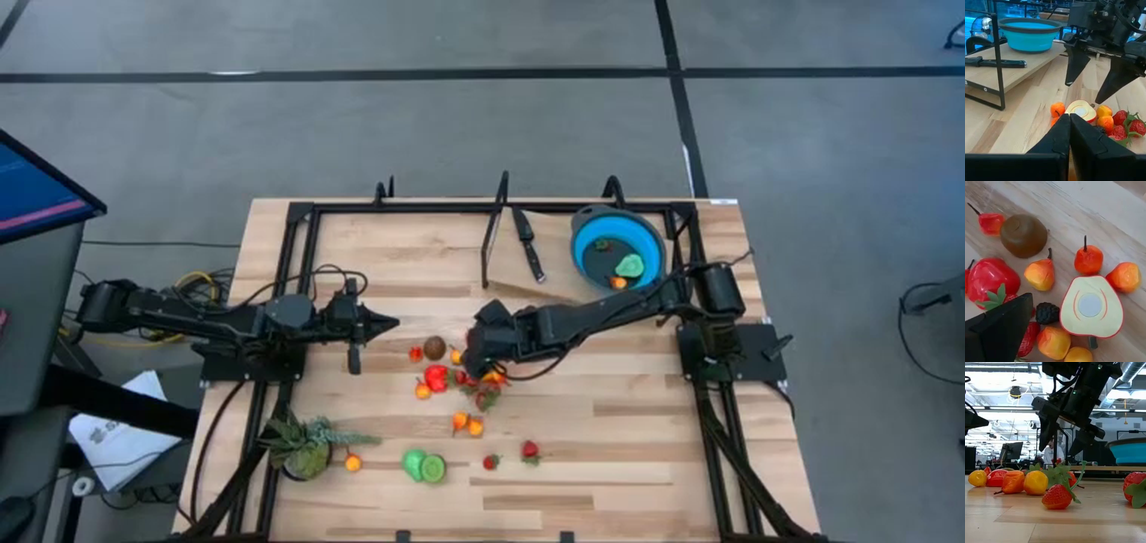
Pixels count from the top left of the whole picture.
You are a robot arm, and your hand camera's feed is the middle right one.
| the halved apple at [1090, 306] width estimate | 5.4 centimeters |
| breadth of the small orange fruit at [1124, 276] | 2.9 centimeters |
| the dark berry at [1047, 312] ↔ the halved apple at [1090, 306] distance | 4.4 centimeters |
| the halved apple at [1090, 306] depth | 14.6 centimeters |
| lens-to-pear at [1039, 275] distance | 16.0 centimeters |
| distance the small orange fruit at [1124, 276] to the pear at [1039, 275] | 8.0 centimeters |
